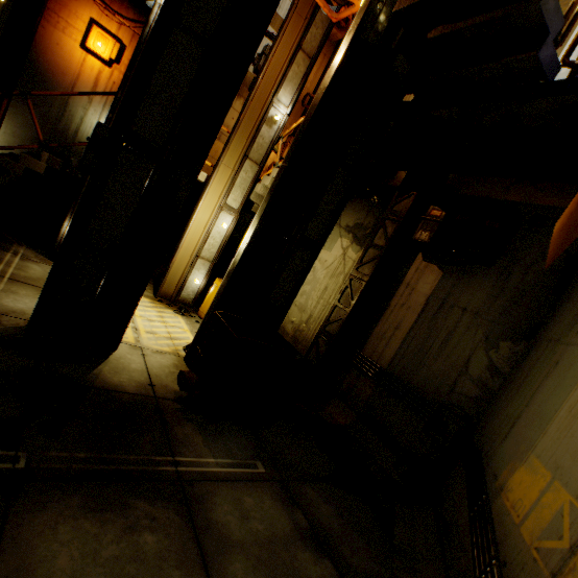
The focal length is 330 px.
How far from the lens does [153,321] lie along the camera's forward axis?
728 centimetres

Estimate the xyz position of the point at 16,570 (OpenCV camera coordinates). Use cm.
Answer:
(-181, 187, 207)

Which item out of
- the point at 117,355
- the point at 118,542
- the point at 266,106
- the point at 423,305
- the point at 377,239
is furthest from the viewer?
the point at 266,106

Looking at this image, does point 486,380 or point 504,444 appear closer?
point 504,444

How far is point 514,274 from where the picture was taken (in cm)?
568

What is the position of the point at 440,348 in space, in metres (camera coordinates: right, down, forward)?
(2.74, 1.10, 6.13)

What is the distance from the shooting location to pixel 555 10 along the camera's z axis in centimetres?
395

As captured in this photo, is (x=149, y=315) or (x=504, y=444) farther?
(x=149, y=315)

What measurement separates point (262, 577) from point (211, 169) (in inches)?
429

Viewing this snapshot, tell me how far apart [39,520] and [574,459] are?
434cm

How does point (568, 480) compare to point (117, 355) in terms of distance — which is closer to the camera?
point (568, 480)

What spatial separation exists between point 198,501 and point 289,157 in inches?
204

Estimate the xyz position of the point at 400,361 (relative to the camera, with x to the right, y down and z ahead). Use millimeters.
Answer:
(2178, 1446, 6624)

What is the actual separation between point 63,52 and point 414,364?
1118cm

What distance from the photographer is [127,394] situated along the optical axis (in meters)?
4.40

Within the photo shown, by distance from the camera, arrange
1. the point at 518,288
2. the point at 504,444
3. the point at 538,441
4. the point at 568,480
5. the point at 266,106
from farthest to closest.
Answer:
1. the point at 266,106
2. the point at 518,288
3. the point at 504,444
4. the point at 538,441
5. the point at 568,480

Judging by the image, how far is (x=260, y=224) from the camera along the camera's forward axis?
5881 mm

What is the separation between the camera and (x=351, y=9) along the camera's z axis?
782cm

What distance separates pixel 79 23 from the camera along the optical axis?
8498mm

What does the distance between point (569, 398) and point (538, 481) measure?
907mm

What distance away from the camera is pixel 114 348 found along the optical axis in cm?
531

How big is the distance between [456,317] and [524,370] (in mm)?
1544

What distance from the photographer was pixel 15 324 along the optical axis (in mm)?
4582
